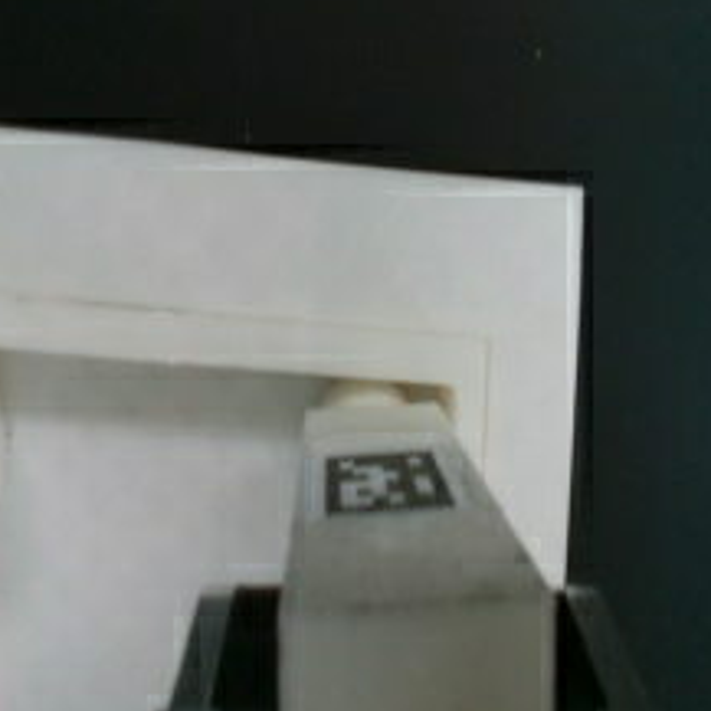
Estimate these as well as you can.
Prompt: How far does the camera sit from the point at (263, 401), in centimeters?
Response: ~14.3 centimeters

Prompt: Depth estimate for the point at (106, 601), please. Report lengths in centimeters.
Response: ~14.7 centimeters

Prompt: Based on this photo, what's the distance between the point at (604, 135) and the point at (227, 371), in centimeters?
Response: ~11.1 centimeters

